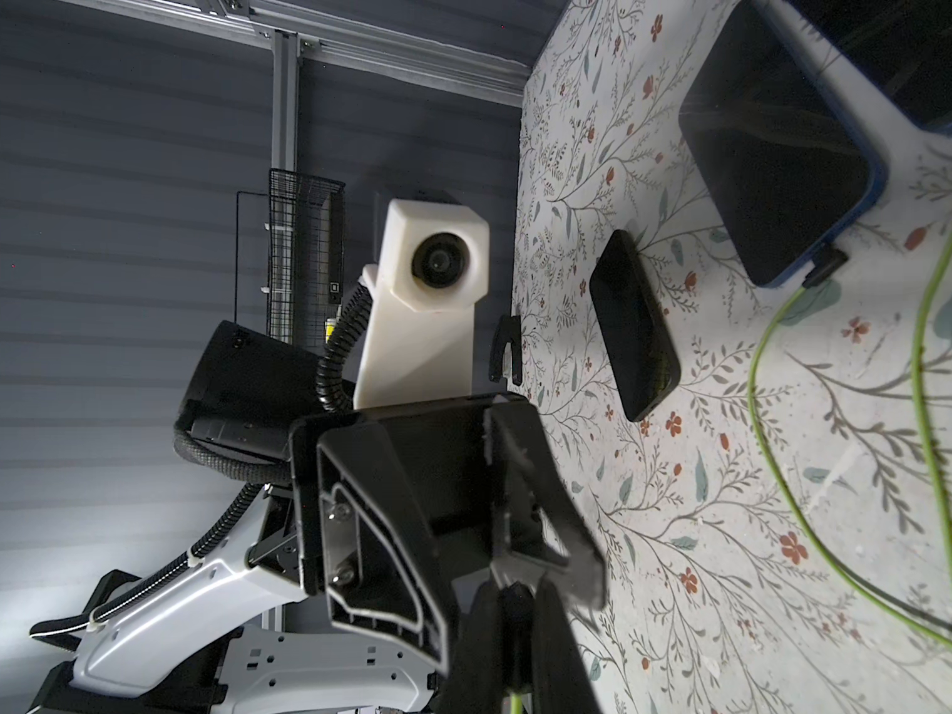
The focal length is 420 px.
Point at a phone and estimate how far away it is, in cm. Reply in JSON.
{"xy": [644, 361], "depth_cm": 32.2}
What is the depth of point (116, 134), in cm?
60.0
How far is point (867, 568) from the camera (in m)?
0.17
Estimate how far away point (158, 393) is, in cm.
63.3
